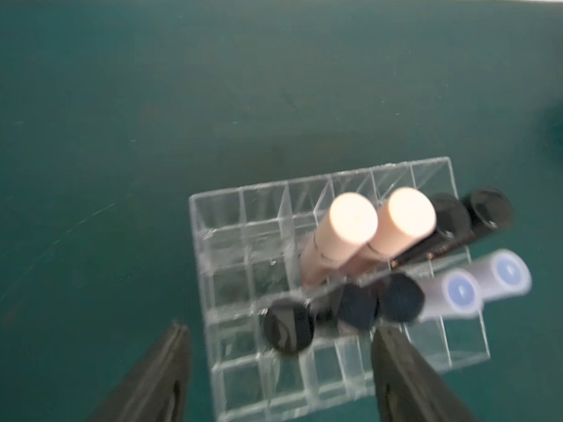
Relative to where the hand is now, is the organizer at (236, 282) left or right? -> In the photo, the organizer at (236, 282) is found to the left of the gripper.
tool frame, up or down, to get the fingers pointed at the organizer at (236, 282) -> In gripper coordinates, pointing straight at the organizer at (236, 282) requires the gripper to move down.
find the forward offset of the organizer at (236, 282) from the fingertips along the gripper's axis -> The axial distance from the jaws to the organizer at (236, 282) is 8.5cm.
